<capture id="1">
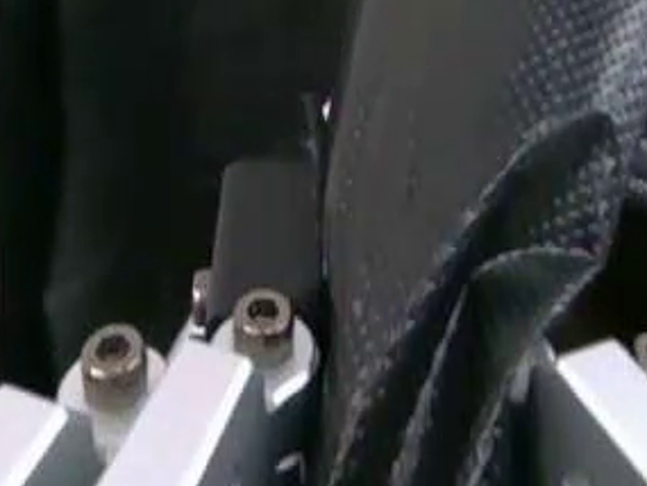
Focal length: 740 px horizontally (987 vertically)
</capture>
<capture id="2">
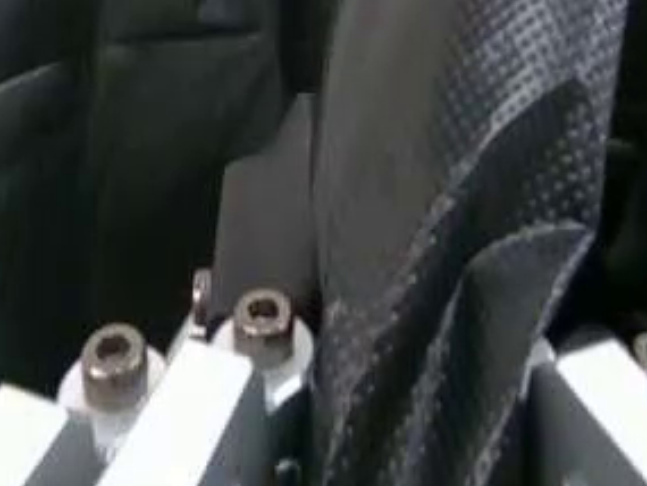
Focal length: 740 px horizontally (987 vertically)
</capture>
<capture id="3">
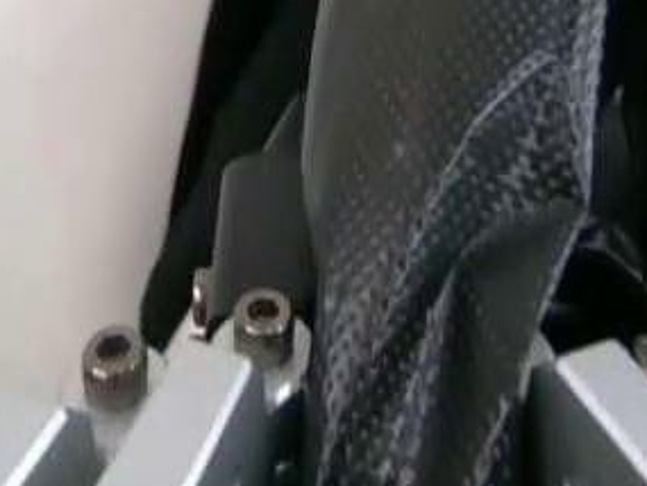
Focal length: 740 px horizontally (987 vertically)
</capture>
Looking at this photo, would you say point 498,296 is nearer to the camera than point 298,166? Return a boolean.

True

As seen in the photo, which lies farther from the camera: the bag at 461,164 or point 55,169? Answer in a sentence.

That would be point 55,169.

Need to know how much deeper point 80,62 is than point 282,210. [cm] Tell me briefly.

15.6 cm more distance.

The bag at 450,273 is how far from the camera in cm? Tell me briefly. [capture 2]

About 9.2 cm from the camera.

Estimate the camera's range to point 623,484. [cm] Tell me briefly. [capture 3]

7.5 cm, roughly.

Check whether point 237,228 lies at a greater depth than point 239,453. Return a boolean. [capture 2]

True

